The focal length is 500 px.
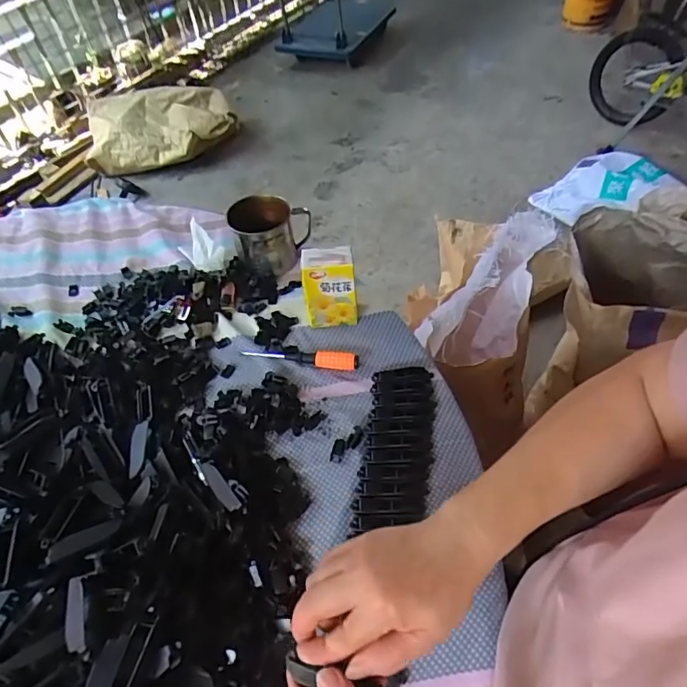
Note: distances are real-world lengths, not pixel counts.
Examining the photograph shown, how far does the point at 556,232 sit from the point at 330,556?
949 millimetres

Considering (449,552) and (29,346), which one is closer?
(449,552)

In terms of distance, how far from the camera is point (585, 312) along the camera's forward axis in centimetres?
95.7

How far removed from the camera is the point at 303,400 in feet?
2.05

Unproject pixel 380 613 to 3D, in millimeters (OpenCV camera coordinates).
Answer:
(22, 162, 302)

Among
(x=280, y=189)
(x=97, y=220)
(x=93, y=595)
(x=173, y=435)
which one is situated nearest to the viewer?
(x=93, y=595)

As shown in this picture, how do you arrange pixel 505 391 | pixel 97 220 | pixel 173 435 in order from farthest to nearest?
pixel 505 391 > pixel 97 220 > pixel 173 435

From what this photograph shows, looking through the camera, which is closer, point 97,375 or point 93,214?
point 97,375

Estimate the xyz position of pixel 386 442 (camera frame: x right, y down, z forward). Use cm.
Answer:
(4.8, 11.2, 56.9)

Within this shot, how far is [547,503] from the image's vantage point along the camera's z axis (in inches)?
13.57

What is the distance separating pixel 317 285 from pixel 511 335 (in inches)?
23.94

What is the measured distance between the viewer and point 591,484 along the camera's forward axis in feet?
1.16

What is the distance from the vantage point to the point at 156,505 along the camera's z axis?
50.5cm

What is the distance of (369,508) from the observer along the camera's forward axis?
52.8 cm

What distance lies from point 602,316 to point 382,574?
2.660ft

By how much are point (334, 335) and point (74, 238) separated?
495 mm

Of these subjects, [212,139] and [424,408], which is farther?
[212,139]

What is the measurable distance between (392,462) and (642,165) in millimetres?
2294

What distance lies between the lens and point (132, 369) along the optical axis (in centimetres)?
65.5

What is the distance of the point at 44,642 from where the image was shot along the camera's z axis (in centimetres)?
39.9

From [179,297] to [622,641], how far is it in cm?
64.7

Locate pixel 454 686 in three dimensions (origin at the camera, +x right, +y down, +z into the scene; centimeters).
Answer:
(9.6, 29.7, 43.7)

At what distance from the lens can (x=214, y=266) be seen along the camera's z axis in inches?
29.92
